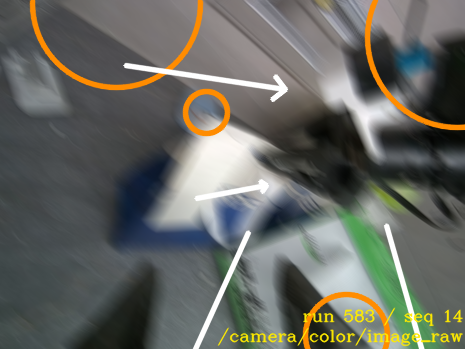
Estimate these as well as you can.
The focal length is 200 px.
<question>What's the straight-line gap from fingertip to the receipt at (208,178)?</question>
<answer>approximately 127 millimetres</answer>
